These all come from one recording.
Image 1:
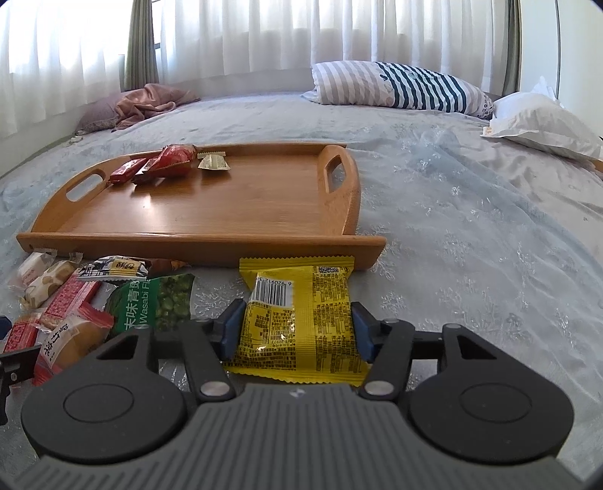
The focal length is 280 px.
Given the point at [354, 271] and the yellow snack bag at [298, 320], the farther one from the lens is the point at [354, 271].
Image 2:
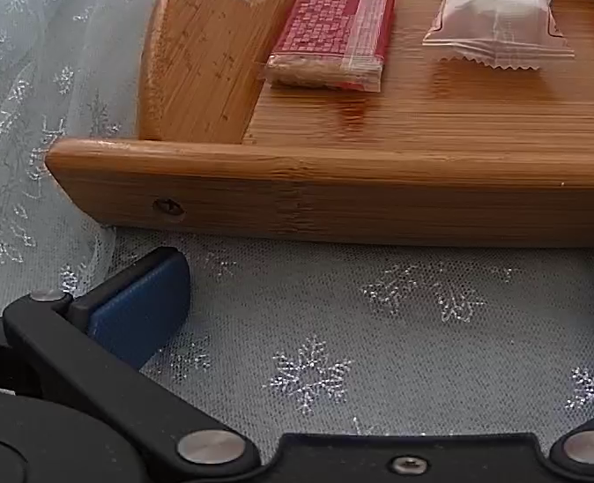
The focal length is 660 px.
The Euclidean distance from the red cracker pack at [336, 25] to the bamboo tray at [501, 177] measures 9.8 cm.
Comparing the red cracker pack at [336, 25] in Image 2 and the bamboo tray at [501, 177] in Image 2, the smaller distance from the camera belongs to the bamboo tray.
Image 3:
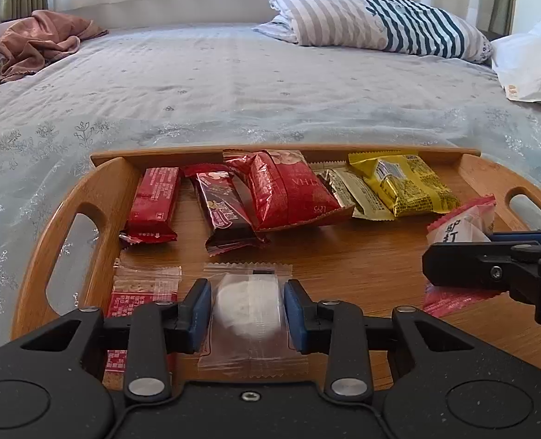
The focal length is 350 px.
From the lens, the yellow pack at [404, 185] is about 25.5 cm away.
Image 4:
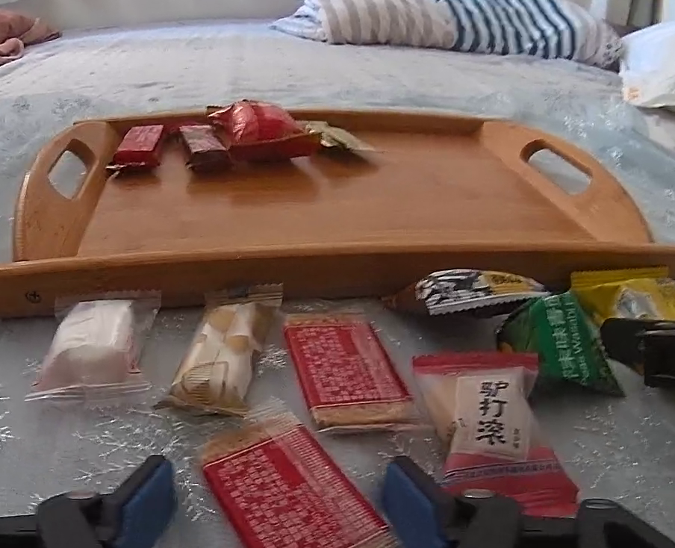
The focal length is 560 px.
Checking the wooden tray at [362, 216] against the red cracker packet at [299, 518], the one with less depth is the red cracker packet.
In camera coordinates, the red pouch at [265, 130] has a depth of 36.5 cm.
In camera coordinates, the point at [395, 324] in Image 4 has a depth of 23.6 cm.
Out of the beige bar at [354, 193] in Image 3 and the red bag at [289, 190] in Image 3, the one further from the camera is the beige bar.
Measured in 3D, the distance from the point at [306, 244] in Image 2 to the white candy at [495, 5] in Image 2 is 9.7 cm.
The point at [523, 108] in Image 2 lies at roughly 18.3 cm from the camera.
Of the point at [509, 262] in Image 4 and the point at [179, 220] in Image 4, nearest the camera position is the point at [509, 262] in Image 4.
